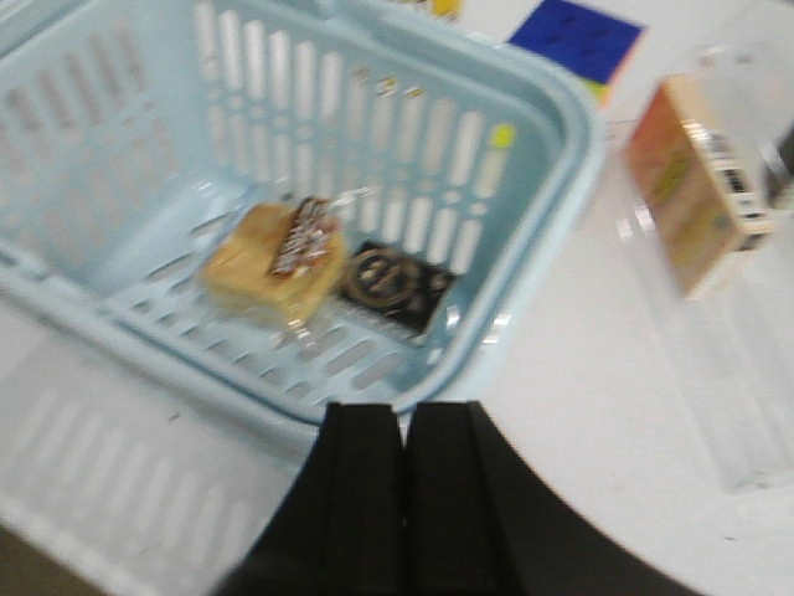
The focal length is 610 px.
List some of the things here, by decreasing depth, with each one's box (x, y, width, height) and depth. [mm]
- clear plastic container: [618, 45, 176, 447]; 447 mm
- brown cardboard box: [624, 74, 150, 224]; 425 mm
- black square electronic part: [340, 241, 115, 103]; 424 mm
- light blue plastic basket: [0, 0, 603, 423]; 422 mm

